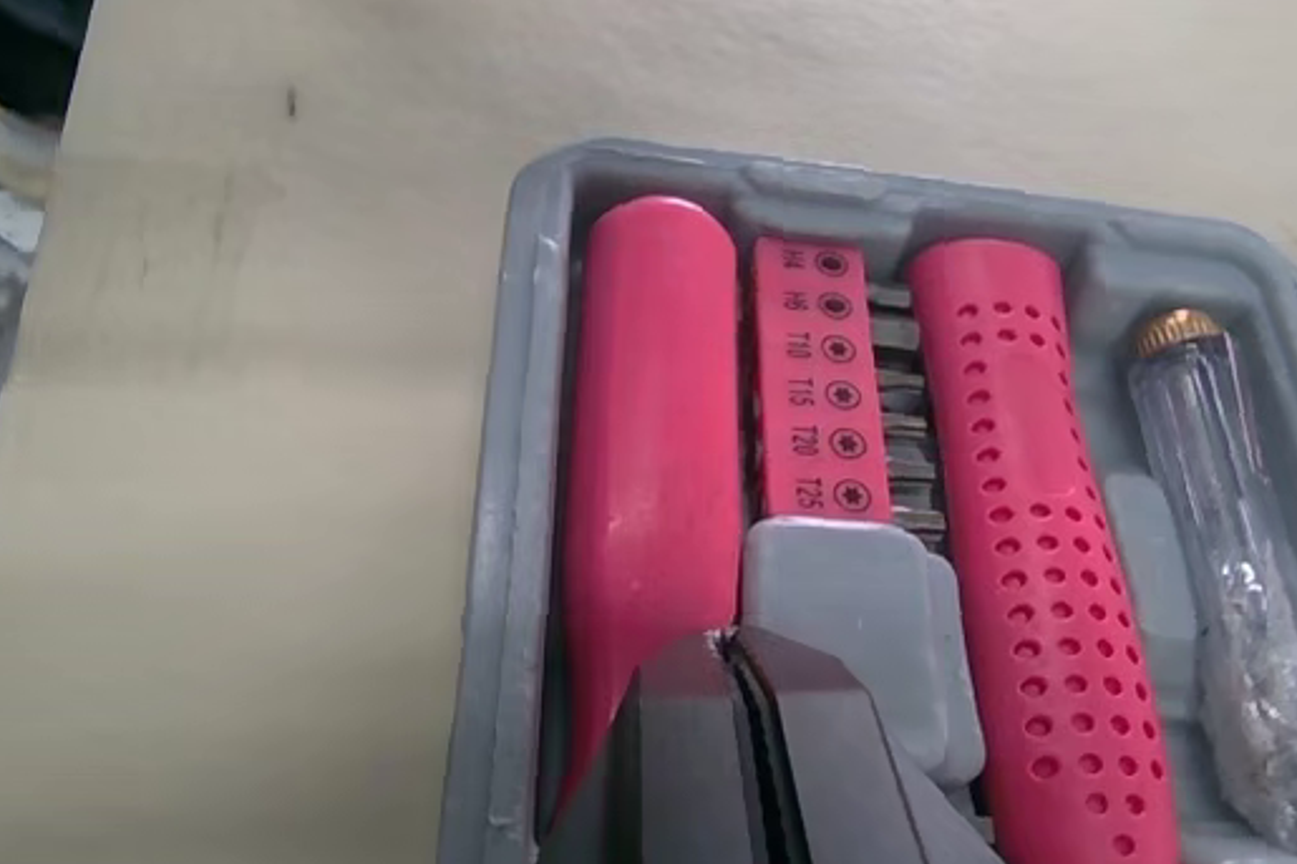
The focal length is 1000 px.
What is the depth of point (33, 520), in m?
0.12
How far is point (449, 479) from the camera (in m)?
0.14
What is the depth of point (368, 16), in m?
0.18
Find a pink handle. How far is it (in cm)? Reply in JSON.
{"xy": [1079, 777], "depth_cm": 11.0}
